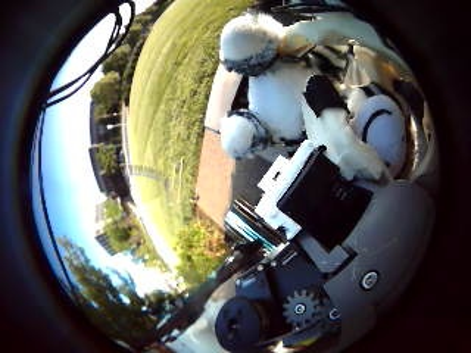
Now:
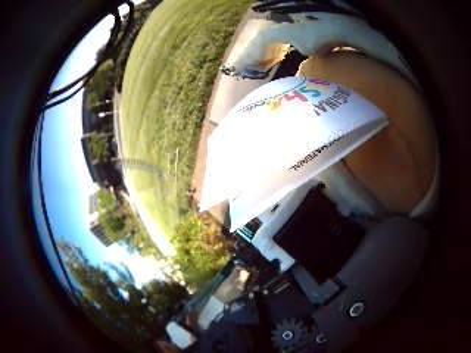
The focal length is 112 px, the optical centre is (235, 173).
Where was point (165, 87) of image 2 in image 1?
[170, 101]
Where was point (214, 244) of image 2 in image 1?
[216, 251]
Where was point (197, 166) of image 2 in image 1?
[200, 175]
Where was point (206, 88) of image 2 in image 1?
[205, 101]
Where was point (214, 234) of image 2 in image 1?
[216, 242]
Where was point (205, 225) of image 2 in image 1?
[208, 233]
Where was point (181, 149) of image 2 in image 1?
[185, 158]
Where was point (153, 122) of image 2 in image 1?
[160, 135]
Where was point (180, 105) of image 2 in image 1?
[184, 117]
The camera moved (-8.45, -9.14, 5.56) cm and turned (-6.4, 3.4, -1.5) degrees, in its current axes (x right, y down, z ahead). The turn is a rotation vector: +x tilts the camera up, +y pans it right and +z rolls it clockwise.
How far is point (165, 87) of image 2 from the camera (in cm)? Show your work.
Same point in image 1: (170, 101)
Lens distortion: too large to triangulate
Estimated depth ~ 147.5 cm
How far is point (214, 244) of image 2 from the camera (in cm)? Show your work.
Same point in image 1: (216, 251)
Lens distortion: too large to triangulate
Estimated depth ~ 168.2 cm
